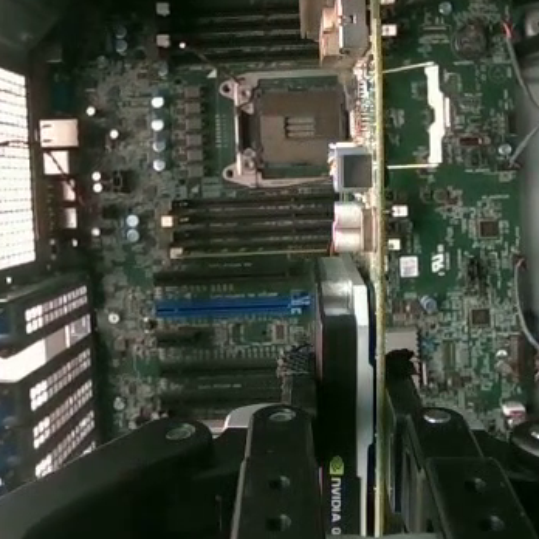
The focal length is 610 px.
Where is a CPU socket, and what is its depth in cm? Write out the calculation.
Pixel: (288, 115)
Edge pixels: (280, 71), (287, 185)
Size in pixels = sqrt((287 - 280)^2 + (185 - 71)^2) = 114 px
Real size: about 7.6 cm
Depth = focal length * real size / size in pixels = 610 * 7.6 / 114 = 40.7 cm
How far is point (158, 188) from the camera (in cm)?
40.5
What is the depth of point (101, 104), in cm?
40.5
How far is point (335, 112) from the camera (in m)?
0.401
